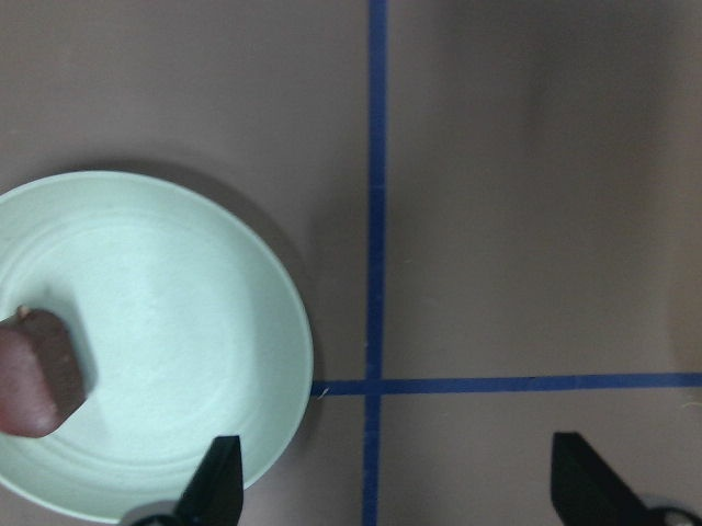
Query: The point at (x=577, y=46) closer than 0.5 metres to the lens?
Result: Yes.
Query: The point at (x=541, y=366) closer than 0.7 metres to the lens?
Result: Yes.
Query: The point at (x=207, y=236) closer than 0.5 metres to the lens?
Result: Yes.
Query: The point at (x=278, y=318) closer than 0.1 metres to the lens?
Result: No.
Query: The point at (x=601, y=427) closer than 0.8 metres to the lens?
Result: Yes.
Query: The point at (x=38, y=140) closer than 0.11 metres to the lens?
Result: No.
